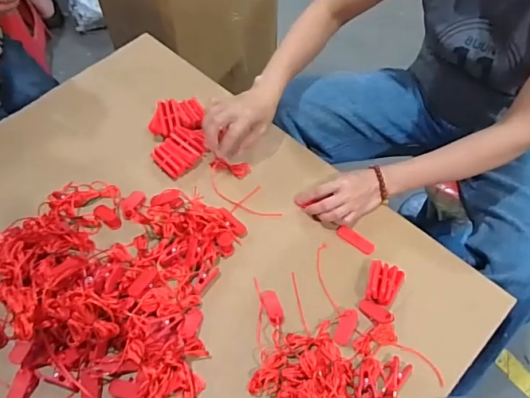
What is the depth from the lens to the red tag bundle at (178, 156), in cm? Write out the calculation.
Edge pixels: (160, 169), (202, 131)
Actual size across the line of sight ≈ 9.2 cm
Apparent size = sqrt((202 - 160)^2 + (169 - 131)^2) = 57 px
Focal length ≈ 450 px
Distance = focal length * actual size / apparent size = 450 * 9.2 / 57 = 72.6 cm
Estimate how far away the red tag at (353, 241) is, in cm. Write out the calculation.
Edge pixels: (337, 227), (373, 253)
Actual size across the line of sight ≈ 6.6 cm
Apparent size = sqrt((373 - 337)^2 + (253 - 227)^2) = 44 px
Distance = focal length * actual size / apparent size = 450 * 6.6 / 44 = 67.5 cm
